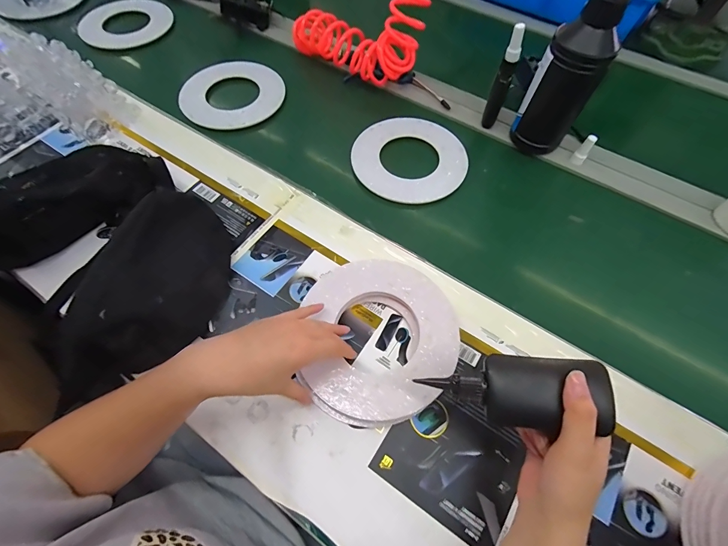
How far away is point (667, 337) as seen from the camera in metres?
0.566

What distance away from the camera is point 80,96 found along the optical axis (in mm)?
562

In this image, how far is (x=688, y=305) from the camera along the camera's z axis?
551 millimetres

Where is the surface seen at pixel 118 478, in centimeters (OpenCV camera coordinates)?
(-23.7, 19.9, 33.4)

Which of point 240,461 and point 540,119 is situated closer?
point 240,461

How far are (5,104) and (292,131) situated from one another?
47.9cm

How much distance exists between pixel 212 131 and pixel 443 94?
0.443m

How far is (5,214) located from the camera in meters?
0.466

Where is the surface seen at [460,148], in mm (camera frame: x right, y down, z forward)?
(167, -216, 596)

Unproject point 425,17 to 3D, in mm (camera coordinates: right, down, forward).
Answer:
(188, -775, 1043)

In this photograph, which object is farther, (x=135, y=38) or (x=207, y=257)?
(x=135, y=38)

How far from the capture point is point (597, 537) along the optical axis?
1.138ft

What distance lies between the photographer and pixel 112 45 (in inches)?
29.92

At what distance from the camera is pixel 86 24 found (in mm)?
750

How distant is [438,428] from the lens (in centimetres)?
39.1

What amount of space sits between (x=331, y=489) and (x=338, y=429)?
0.058 m

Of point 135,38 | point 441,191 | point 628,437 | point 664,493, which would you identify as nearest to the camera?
point 664,493

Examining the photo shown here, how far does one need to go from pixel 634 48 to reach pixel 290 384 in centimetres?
103.1

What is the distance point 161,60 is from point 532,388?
1046 mm

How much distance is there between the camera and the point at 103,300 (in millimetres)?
373

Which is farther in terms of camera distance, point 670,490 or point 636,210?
point 636,210

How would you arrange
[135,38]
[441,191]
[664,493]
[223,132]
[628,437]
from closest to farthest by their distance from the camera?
[664,493]
[628,437]
[441,191]
[223,132]
[135,38]

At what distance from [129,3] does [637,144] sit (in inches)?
62.47
